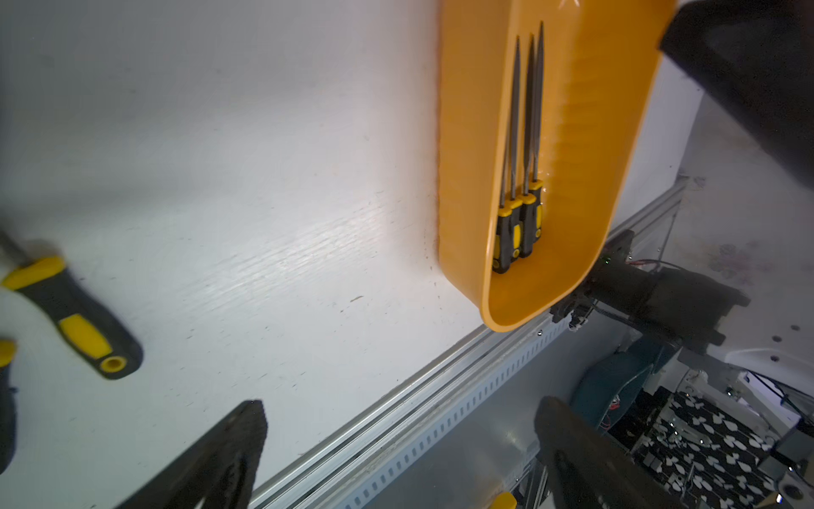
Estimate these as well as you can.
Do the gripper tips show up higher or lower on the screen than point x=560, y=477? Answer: higher
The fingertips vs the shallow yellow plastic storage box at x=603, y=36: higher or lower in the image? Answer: lower
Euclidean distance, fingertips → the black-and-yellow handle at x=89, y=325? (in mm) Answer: approx. 141 millimetres
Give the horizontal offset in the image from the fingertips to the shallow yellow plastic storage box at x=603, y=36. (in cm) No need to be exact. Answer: 16 centimetres right
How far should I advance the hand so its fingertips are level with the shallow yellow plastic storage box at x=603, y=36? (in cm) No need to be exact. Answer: approx. 22 centimetres
